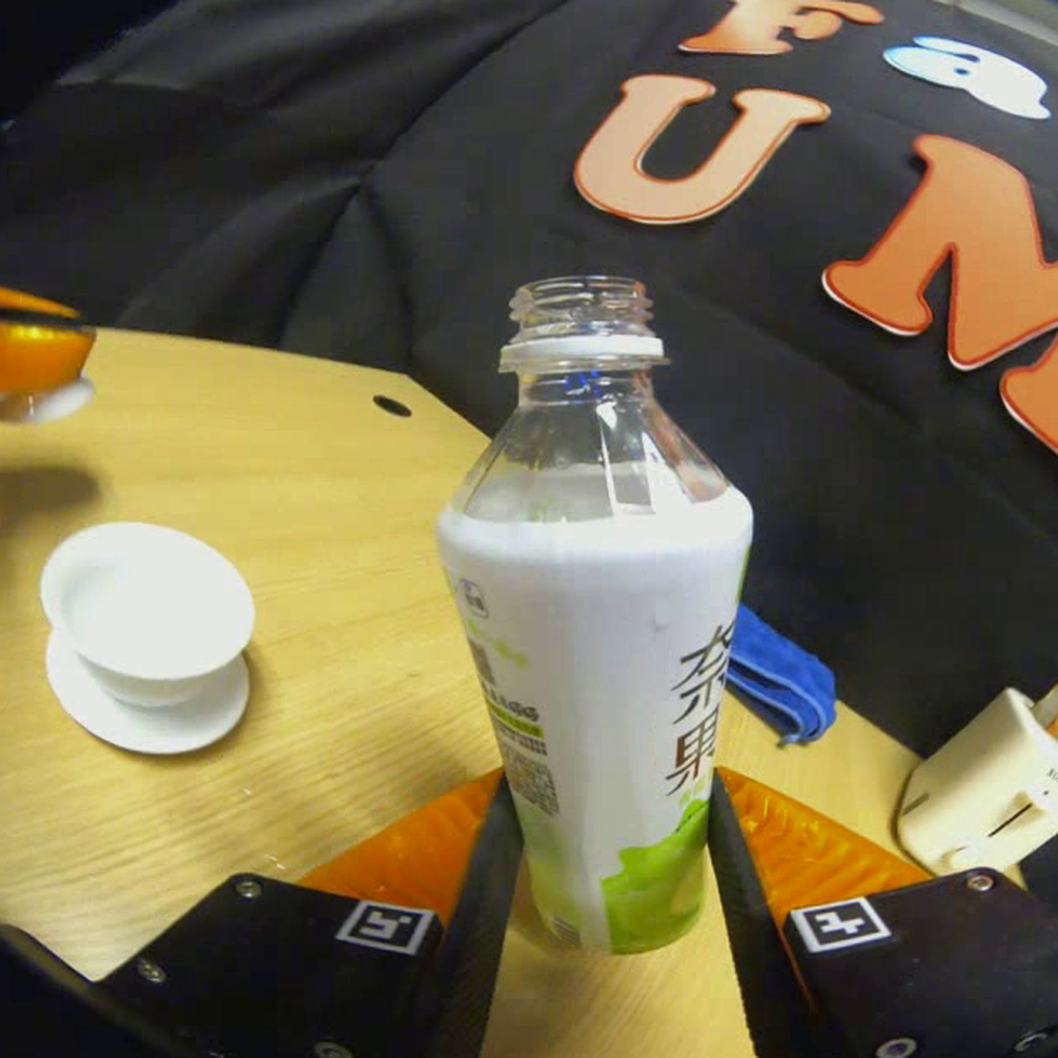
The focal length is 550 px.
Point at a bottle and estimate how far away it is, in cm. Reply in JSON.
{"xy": [602, 627], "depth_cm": 8.1}
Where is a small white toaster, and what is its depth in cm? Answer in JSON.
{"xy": [1004, 779], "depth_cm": 29.2}
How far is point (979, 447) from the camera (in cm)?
43.9
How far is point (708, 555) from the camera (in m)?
0.08
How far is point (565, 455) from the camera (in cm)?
8.8
